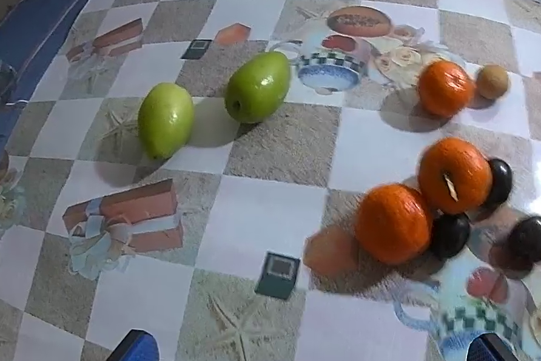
- Which way must the green fruit @ (258, 88) move to reach the small dark plum @ (449, 233), left or right?
(1) left (2) right
- 2
- To put the green fruit @ (258, 88) where the orange @ (392, 225) is, should it go right or left in the photo?
(1) right (2) left
- 1
- If someone slid the green fruit @ (258, 88) over to the small dark plum @ (449, 233), would it travel up or down in the frame?
(1) up (2) down
- 2
- Please say whether the orange @ (392, 225) is narrow enough for gripper fingers that open to 8.7 cm.
(1) No (2) Yes
- 2
- which way does the green fruit @ (258, 88) move in the image to get to the orange @ (392, 225), up or down?
(1) up (2) down
- 2
